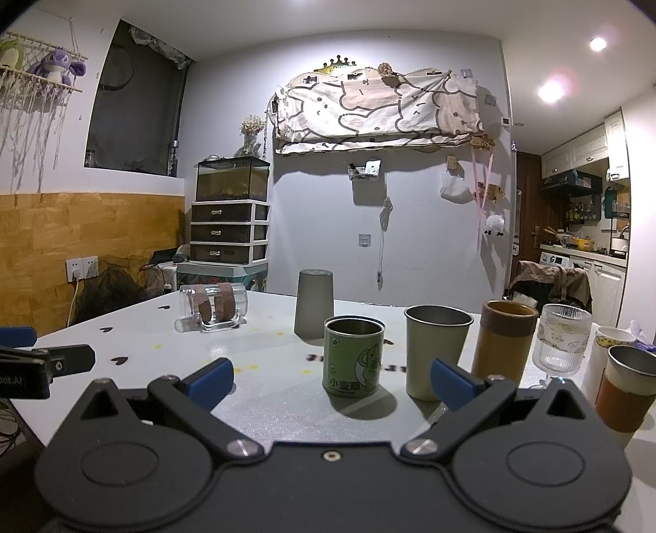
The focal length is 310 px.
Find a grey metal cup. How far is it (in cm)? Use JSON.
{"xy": [315, 304], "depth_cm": 55.0}
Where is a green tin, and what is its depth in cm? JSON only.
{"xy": [351, 339], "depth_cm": 34.3}
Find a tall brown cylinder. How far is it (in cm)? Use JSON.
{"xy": [506, 330], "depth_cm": 30.3}
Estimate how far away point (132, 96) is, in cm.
111.0
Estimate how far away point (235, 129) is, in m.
1.445
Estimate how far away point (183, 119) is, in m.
1.509
